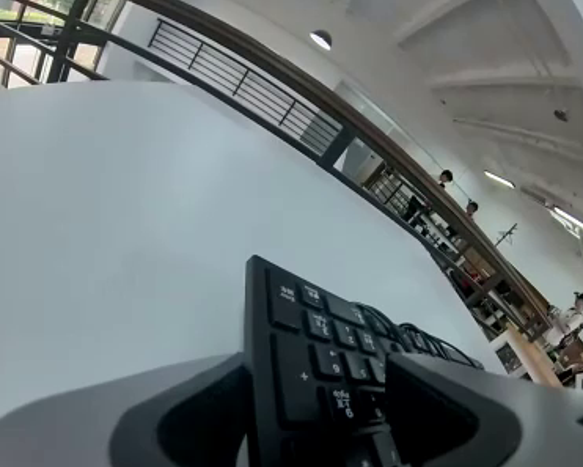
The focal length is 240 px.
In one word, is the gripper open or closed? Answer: Open
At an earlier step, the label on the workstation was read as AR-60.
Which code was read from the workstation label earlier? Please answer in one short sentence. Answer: The workstation label was read as AR-60.
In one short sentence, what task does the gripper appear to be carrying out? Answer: The gripper appears to be grasping or handling a keyboard on a white surface.
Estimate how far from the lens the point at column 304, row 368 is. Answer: About 10.5 cm.
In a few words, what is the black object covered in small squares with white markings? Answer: A computer keyboard
